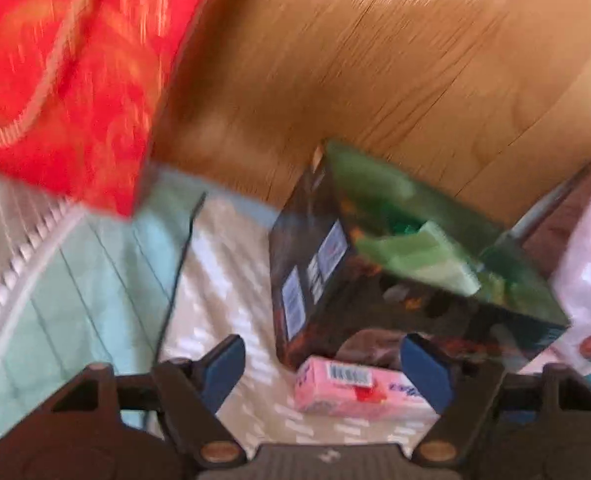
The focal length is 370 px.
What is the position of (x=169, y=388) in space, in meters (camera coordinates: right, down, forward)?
(-0.032, 0.036, 0.082)

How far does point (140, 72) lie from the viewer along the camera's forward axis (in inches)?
6.03

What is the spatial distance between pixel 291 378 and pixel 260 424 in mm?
35

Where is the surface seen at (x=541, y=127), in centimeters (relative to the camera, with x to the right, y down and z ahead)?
(21.9, -10.5, 26.6)

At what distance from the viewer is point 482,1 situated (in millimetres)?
203

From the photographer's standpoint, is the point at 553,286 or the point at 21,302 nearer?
the point at 21,302

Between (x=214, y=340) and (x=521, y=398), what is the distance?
144 millimetres

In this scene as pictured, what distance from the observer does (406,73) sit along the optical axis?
0.830ft

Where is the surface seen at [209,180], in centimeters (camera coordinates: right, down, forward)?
(-6.9, -4.7, 28.5)

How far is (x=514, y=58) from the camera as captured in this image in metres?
0.228

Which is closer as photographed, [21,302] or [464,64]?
[21,302]

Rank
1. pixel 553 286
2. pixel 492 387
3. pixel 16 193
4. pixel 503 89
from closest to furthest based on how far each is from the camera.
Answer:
pixel 492 387 < pixel 16 193 < pixel 503 89 < pixel 553 286

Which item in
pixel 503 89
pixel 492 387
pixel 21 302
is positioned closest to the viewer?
pixel 492 387

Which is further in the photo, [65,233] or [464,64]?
[464,64]

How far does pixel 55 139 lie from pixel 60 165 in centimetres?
1.8

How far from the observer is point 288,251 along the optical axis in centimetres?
22.8

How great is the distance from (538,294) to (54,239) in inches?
12.42

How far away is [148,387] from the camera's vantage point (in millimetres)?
86

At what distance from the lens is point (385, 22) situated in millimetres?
227

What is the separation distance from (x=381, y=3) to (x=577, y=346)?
1.137 feet

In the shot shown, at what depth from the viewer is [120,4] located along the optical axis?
0.419 feet

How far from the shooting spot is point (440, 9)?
214 millimetres

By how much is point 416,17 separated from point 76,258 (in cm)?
27.0
